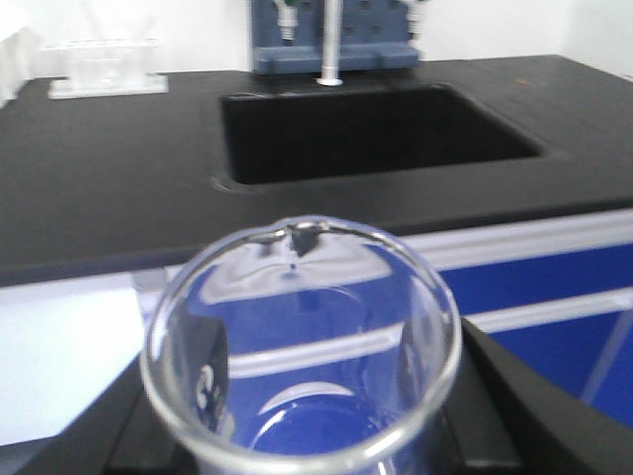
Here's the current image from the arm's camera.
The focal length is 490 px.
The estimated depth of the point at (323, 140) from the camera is 43 in.
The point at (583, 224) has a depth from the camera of 27 in.
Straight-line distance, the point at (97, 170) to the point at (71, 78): 15 in.
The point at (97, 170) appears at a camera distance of 28 in.
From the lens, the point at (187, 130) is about 33 in away.
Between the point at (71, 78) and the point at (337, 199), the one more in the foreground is the point at (337, 199).
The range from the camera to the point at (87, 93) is 39 in.
